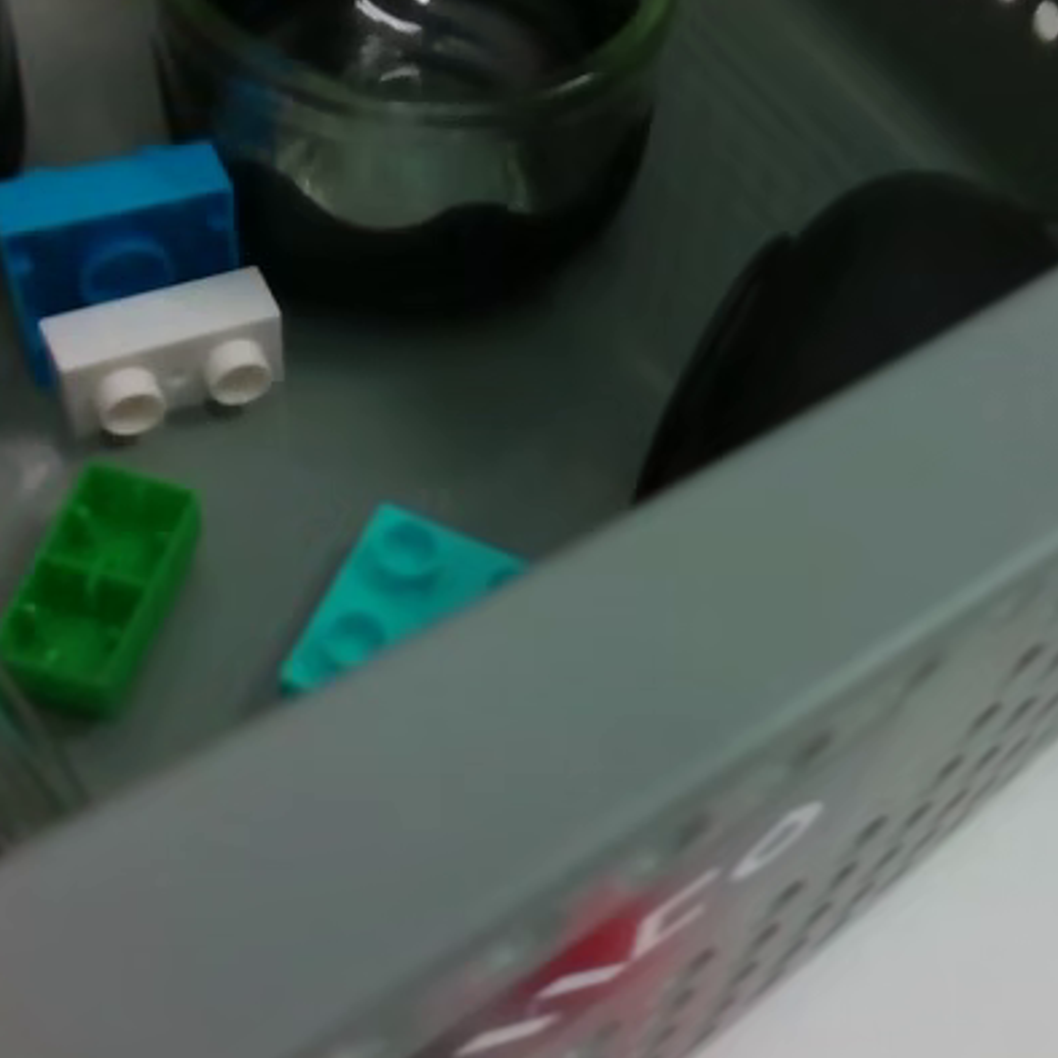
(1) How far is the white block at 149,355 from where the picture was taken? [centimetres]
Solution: 23.1 centimetres.
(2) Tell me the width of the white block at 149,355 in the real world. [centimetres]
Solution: 1.8 centimetres.
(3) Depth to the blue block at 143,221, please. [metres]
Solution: 0.226 metres.
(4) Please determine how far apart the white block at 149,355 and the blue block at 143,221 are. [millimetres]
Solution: 18 millimetres.
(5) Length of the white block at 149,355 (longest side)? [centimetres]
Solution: 3.1 centimetres.
